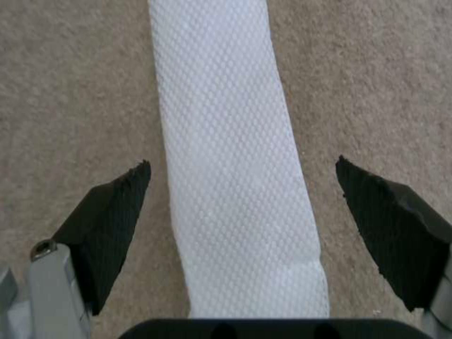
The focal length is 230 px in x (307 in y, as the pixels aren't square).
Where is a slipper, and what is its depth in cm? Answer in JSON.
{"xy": [235, 188], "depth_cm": 16.7}
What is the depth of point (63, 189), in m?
0.163
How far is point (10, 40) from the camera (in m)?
0.158
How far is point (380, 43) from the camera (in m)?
0.207
